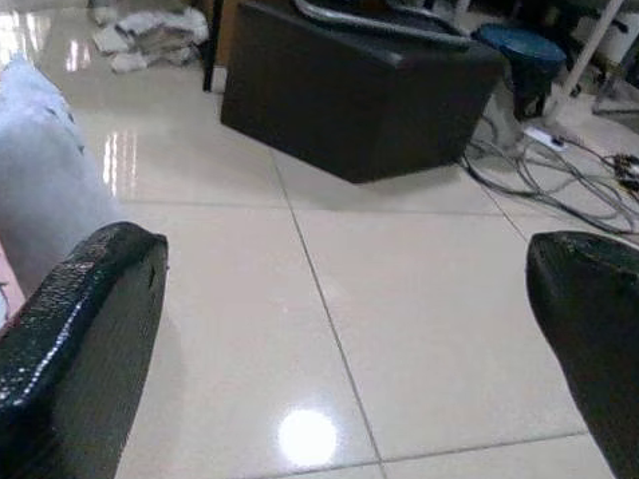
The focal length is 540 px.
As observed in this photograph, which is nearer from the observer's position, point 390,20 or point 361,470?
point 361,470

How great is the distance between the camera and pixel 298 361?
816 mm

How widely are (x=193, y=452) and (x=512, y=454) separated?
0.441 metres

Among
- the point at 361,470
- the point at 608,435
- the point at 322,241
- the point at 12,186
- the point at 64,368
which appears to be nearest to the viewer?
the point at 64,368

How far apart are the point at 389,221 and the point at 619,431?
1039mm

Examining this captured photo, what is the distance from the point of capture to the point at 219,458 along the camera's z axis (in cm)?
68.3

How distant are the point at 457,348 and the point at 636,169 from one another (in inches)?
40.42

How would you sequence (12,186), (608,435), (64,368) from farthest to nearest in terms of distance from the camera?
(12,186) → (608,435) → (64,368)

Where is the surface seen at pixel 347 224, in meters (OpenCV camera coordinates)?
(0.055, -0.031, 1.072)

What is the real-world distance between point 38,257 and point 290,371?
397 mm

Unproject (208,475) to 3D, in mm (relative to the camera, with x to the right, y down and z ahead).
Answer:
(-133, 282, 665)

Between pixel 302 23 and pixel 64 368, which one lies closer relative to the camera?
pixel 64 368

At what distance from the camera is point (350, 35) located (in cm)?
103.6

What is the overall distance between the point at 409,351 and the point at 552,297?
0.807m

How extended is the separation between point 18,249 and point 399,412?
1.792ft

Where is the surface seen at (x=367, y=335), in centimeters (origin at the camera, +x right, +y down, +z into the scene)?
(7.7, 15.3, 88.3)

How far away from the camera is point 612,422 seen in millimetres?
81

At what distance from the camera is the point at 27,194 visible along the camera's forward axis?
51.4cm

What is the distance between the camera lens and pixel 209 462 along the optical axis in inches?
26.68

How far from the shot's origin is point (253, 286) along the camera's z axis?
89.8cm

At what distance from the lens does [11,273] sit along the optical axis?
1.554 feet

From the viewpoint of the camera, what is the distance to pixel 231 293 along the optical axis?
0.878 m

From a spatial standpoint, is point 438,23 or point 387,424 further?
point 438,23
